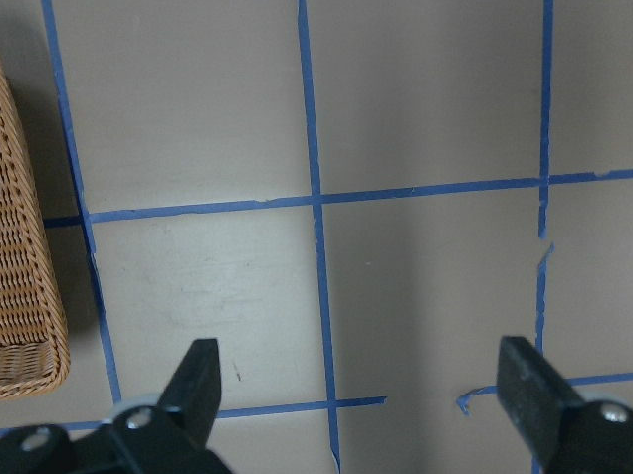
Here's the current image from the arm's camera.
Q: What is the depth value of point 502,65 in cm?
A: 45.8 centimetres
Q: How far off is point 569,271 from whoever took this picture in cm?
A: 50.5 centimetres
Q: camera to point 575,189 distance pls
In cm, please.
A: 48.6 centimetres
